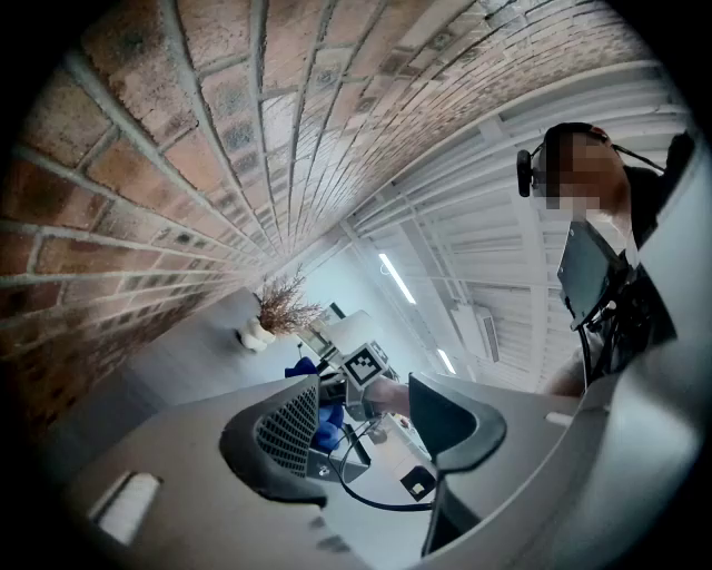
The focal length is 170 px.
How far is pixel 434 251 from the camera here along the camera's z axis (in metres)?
2.343

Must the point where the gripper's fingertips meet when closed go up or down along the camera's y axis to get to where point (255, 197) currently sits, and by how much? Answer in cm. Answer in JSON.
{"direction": "up", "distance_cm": 26.2}

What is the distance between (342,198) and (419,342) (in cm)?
424.2

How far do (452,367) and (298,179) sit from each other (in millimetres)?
5048

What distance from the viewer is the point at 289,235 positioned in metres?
1.053

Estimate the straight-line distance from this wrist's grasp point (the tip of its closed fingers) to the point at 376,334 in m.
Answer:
0.512

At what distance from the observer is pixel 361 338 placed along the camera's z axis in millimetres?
570

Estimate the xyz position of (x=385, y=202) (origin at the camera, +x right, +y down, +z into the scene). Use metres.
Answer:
(0.358, -1.190, 2.198)

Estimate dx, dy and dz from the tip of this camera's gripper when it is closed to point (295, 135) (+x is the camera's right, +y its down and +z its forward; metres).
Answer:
(-0.120, -0.317, 0.112)

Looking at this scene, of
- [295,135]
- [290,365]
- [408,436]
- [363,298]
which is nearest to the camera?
[295,135]

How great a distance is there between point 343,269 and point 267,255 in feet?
9.102

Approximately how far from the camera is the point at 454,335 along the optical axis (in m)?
3.253

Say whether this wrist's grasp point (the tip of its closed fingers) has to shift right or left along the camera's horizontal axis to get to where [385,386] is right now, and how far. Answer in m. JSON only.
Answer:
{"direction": "right", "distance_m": 0.040}

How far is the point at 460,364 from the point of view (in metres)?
3.949

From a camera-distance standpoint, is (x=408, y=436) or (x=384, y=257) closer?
(x=408, y=436)

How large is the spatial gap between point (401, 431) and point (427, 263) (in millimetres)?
2324

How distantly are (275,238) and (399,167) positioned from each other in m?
1.182

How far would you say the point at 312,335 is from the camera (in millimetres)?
3811

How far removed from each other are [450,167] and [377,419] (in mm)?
1810

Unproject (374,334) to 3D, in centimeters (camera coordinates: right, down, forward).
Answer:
(5.3, 17.5, 59.9)

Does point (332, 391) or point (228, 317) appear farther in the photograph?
point (228, 317)

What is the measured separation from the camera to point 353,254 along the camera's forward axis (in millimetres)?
3898

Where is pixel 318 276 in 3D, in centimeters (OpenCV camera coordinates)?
(-91.9, -22.6, 368.6)

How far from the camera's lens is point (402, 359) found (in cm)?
426.5

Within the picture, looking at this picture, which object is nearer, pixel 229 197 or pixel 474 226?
pixel 229 197

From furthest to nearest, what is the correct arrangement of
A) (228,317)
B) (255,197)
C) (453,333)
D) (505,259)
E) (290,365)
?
(453,333) → (505,259) → (290,365) → (228,317) → (255,197)

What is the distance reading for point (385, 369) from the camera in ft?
0.948
